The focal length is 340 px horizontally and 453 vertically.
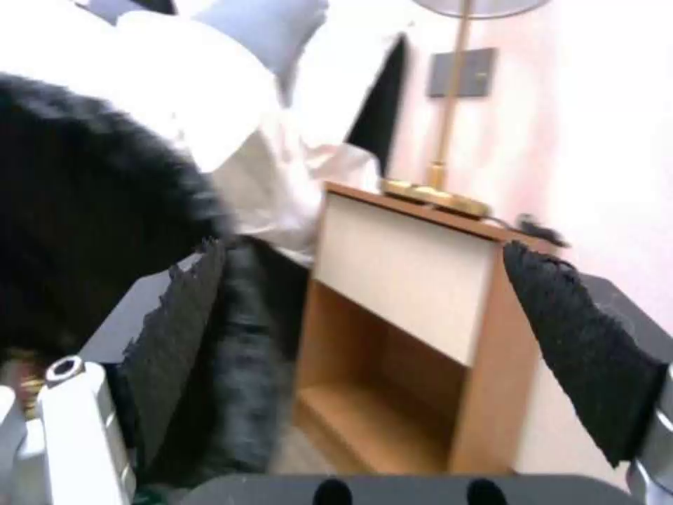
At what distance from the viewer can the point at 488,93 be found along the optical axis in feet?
2.801

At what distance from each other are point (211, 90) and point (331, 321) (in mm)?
473

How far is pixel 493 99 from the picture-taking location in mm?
845

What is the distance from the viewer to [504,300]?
52.7cm

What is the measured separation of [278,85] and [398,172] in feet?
1.389

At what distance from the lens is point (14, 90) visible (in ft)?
0.645

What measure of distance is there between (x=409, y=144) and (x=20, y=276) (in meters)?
0.919

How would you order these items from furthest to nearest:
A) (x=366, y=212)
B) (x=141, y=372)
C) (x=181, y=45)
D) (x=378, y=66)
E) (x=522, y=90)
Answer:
1. (x=378, y=66)
2. (x=522, y=90)
3. (x=366, y=212)
4. (x=181, y=45)
5. (x=141, y=372)

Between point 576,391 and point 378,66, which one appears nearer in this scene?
point 576,391

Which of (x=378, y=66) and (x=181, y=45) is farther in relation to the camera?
(x=378, y=66)

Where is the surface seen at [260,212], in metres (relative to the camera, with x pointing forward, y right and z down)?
(0.648, -0.148, -0.061)

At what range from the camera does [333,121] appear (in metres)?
0.835

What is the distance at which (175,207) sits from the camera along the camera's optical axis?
20.4cm

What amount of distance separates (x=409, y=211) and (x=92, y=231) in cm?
45.6

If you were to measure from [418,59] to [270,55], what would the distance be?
0.472 metres

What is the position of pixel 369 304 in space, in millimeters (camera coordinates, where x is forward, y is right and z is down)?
(650, 60, 70)

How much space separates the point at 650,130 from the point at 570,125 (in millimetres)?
129

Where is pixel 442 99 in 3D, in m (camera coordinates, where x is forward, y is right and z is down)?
(0.936, 0.290, -0.323)

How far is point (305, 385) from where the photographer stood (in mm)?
807

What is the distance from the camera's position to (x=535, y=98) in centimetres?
77.7

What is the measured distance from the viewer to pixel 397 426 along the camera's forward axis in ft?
2.516

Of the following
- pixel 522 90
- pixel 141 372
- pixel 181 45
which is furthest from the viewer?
pixel 522 90

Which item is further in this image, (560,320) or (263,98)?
(263,98)
